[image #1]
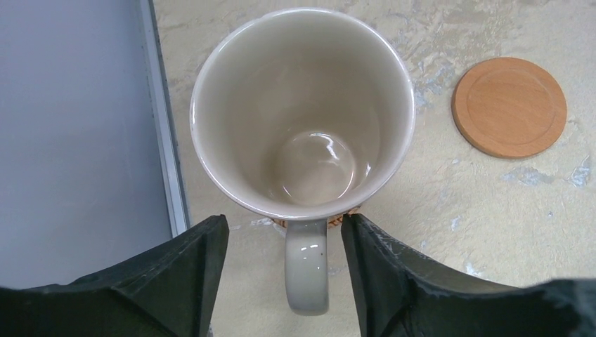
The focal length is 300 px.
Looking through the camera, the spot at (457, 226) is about 244mm away.
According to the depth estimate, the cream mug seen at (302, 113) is 217mm from the camera.
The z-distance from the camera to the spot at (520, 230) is 239mm.
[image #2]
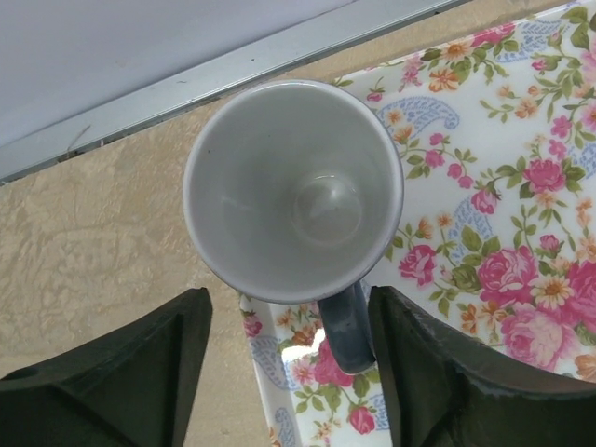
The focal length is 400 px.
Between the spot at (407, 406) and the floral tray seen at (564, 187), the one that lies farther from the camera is the floral tray seen at (564, 187).
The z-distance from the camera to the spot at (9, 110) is 251mm.
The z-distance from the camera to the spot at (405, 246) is 197mm.
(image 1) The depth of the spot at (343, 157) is 258mm.
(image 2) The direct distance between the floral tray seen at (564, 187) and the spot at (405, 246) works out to 79mm.
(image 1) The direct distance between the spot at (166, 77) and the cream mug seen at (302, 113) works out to 167mm.
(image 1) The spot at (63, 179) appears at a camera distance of 197mm.
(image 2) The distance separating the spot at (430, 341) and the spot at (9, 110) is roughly 279mm.
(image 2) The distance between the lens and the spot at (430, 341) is 89mm.
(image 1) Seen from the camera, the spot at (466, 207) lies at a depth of 246mm.
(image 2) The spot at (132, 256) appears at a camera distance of 233mm.
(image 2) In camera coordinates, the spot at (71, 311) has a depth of 240mm.
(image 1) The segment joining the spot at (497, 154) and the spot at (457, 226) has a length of 68mm.
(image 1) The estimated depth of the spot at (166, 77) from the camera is 299mm.
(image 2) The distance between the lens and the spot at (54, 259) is 244mm.
